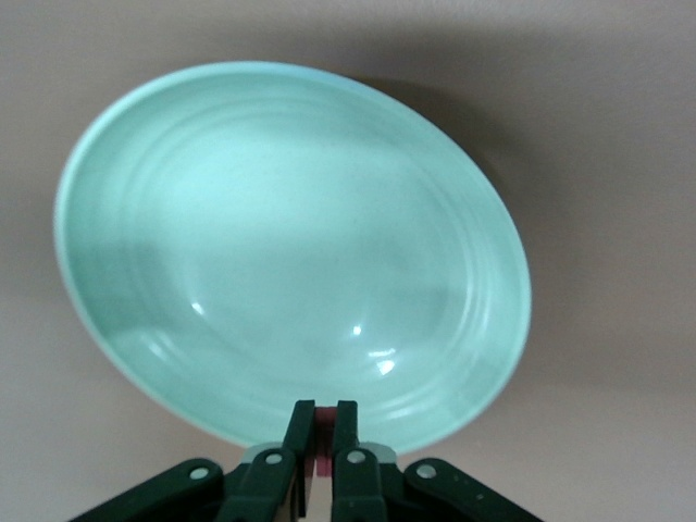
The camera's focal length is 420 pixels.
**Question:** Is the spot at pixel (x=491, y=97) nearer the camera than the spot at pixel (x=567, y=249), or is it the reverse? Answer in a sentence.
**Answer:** Depth-wise, of the spot at pixel (x=491, y=97) and the spot at pixel (x=567, y=249), the nearer is the spot at pixel (x=491, y=97).

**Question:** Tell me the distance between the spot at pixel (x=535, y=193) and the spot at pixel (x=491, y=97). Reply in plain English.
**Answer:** Straight-line distance, the spot at pixel (x=535, y=193) to the spot at pixel (x=491, y=97): 0.041m.

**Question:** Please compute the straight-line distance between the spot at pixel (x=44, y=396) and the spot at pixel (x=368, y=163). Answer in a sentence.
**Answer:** The direct distance between the spot at pixel (x=44, y=396) and the spot at pixel (x=368, y=163) works out to 0.274m.

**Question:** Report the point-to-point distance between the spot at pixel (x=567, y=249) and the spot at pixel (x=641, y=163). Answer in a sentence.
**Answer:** The spot at pixel (x=567, y=249) and the spot at pixel (x=641, y=163) sit about 0.040m from each other.

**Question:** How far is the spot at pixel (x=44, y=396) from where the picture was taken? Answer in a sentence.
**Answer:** From the viewpoint of this photo, the spot at pixel (x=44, y=396) is 0.280m away.

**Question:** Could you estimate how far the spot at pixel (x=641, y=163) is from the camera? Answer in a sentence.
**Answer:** From where the picture was taken, the spot at pixel (x=641, y=163) is about 0.151m away.

